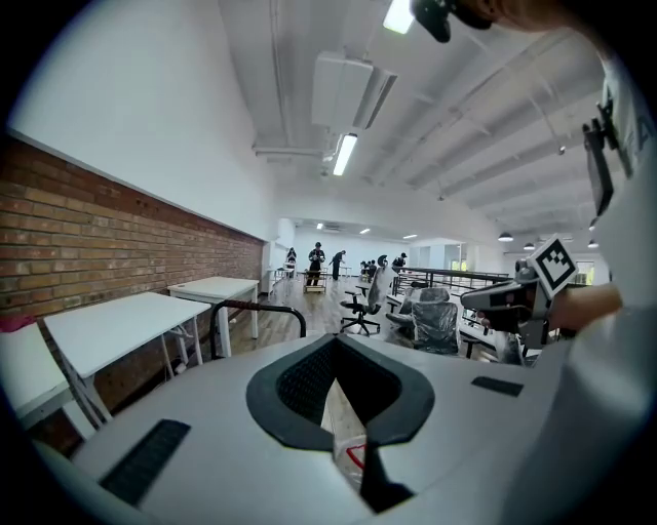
**Which would the camera see as farther away: the spot at pixel (276, 316) or the spot at pixel (233, 162)?**
spot at pixel (276, 316)

**Let me know the depth of the spot at pixel (263, 255). Give it in feet. Digits only.**
12.0

**Distance from camera to the spot at pixel (415, 286) minus distance to the spot at pixel (435, 346): what is it? Give it in feet. Digits only.**
4.2

**depth of the spot at pixel (224, 285)
Give it in feet. Digits only.**
4.3

**How far is the spot at pixel (423, 214) from me, looking through this camera? Give it in feet. Digits only.**
13.5

**I'd like to know the distance between the spot at pixel (423, 214) and the spot at pixel (276, 316). Give it in feet. Digits only.**
15.2

